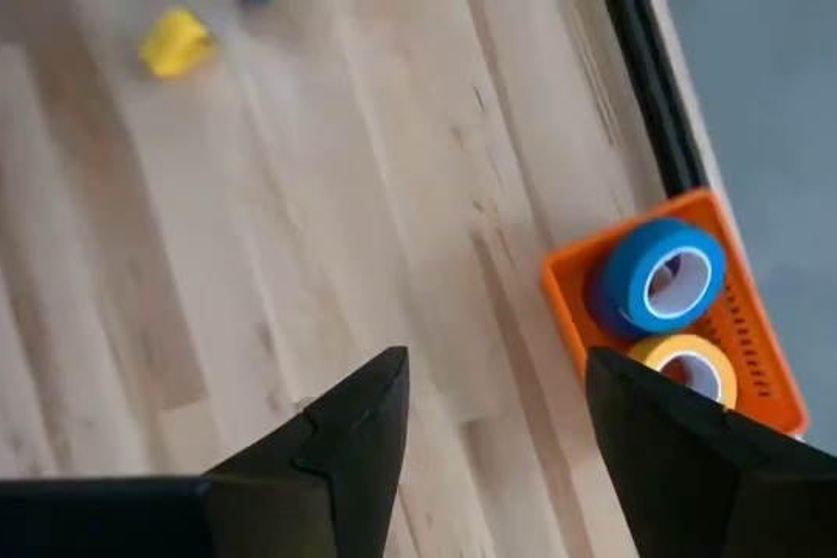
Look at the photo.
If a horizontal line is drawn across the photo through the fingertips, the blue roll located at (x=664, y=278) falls above it.
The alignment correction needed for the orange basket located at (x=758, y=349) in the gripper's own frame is 16.5 centimetres right and 8.6 centimetres down.
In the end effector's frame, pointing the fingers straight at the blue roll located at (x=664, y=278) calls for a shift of 10.4 centimetres right and 4.3 centimetres down.
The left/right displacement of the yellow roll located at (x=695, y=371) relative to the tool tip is 12.4 centimetres right.
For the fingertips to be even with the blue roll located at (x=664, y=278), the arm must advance 16.9 centimetres.
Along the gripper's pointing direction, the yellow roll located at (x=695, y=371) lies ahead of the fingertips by 15.5 centimetres.
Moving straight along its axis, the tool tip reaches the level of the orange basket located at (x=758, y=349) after 16.6 centimetres.
